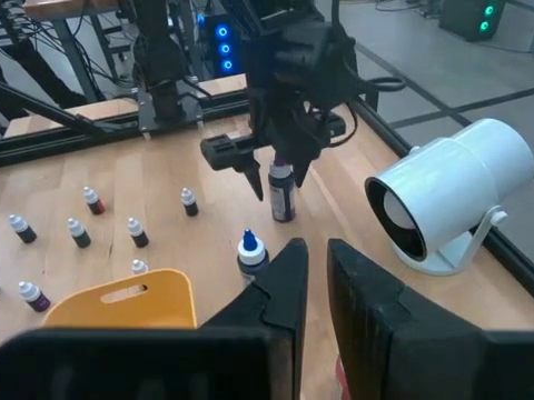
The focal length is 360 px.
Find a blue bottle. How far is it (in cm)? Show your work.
Pixel: (253, 259)
Edge pixels: (237, 260), (266, 250)
Size in the image = √((266 - 237)² + (260 - 250)²) = 31 px
True size ≈ 3.2 cm
Distance = focal length × true size / size in the image = 360 × 3.2 / 31 = 37.2 cm
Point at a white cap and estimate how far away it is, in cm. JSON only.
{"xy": [30, 292], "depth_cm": 42.3}
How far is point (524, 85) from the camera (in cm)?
258.9
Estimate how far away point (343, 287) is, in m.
0.090
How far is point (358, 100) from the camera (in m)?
0.752
